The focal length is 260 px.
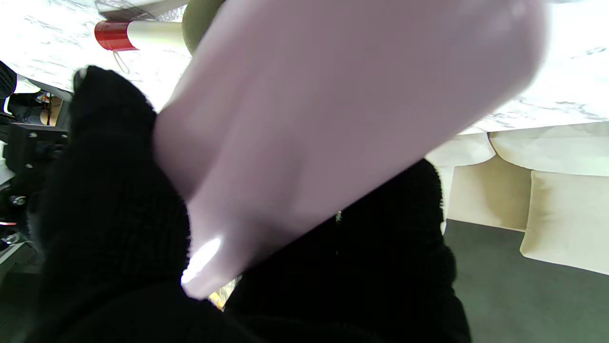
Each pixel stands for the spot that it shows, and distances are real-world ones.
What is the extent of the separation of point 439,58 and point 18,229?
12.84 inches

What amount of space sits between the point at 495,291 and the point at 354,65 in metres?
0.55

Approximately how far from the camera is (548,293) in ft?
1.32

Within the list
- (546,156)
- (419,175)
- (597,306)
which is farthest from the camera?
(546,156)

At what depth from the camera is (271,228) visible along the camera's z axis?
0.09 meters

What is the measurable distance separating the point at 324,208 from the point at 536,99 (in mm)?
325

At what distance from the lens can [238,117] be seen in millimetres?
70

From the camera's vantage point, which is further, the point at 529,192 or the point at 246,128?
the point at 529,192

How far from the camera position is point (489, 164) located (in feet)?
1.63

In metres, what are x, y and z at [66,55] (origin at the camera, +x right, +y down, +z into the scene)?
(-0.415, -0.227, 0.457)

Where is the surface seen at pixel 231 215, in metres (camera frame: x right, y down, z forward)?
(-0.021, 0.011, 0.083)

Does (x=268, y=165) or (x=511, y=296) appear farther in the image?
(x=511, y=296)

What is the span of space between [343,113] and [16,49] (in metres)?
0.73

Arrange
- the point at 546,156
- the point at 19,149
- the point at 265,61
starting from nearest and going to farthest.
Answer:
the point at 265,61
the point at 19,149
the point at 546,156

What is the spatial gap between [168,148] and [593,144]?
0.57m

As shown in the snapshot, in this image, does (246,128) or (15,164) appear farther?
(15,164)

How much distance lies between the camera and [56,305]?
0.143ft

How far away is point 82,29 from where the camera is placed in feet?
1.14

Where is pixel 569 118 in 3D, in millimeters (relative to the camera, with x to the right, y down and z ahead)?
(307, -73, 290)

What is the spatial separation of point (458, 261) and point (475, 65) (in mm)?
537

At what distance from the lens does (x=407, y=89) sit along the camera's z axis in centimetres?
6.5

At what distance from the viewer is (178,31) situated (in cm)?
27.3

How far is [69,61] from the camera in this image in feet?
1.58
